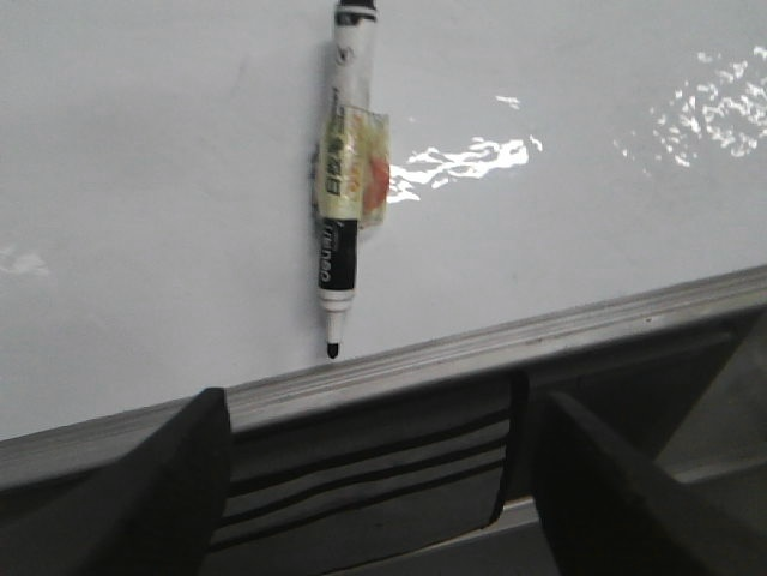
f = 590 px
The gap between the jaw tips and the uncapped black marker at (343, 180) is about 4.7 inches.
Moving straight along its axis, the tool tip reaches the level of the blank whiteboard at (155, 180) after 5.2 inches.
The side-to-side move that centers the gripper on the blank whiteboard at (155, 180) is 3.4 inches to the left.
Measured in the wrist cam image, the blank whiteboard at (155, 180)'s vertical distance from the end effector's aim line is 0.8 inches up.
